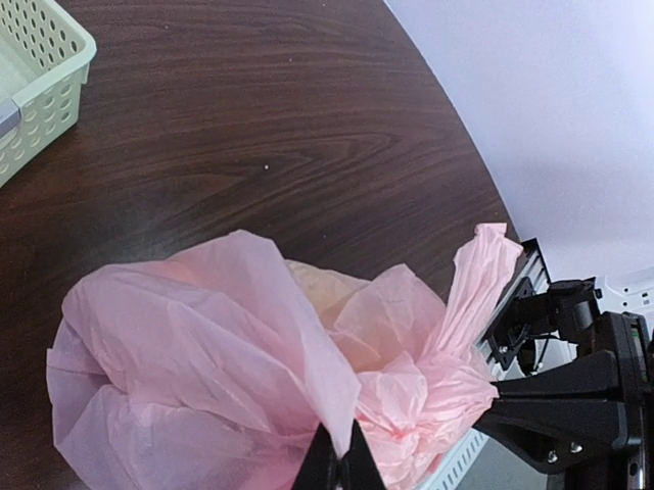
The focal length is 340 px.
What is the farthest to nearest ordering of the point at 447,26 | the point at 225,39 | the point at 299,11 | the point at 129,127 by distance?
the point at 447,26 → the point at 299,11 → the point at 225,39 → the point at 129,127

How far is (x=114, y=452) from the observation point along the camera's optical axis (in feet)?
0.378

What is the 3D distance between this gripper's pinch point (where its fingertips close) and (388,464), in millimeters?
28

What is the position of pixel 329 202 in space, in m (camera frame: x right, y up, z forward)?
(-0.006, 0.051, 0.330)

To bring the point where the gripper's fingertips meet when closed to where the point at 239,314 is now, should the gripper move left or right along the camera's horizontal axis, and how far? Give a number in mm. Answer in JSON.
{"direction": "left", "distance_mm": 35}

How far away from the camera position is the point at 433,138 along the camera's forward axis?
0.492 meters

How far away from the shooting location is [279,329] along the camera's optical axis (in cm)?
11.4

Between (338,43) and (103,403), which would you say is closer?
(103,403)

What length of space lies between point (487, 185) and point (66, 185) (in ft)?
1.965

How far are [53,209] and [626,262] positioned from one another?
0.810 metres

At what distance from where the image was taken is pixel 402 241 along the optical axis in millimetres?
376

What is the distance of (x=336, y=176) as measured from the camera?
1.135ft

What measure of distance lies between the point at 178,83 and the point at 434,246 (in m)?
0.337

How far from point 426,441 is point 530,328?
0.426 m

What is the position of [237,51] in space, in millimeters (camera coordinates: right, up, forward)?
(-105, 219, 315)

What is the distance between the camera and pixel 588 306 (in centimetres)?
35.9

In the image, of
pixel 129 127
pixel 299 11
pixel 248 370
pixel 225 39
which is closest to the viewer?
pixel 248 370

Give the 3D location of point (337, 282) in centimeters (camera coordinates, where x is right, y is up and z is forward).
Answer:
(0.1, -1.7, 21.6)

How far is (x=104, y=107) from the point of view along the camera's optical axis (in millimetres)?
219

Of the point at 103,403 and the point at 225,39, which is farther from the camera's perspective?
the point at 225,39

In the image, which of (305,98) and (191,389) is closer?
(191,389)

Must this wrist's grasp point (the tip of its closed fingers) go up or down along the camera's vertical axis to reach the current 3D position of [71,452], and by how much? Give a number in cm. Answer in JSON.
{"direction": "down", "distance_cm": 4.9}

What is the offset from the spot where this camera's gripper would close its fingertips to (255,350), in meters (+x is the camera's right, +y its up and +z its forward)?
(-0.027, 0.022, 0.014)

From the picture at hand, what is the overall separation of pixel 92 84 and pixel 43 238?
0.456ft

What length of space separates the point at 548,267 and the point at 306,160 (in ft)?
1.831

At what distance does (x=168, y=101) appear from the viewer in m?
0.255

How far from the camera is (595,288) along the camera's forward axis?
1.159 ft
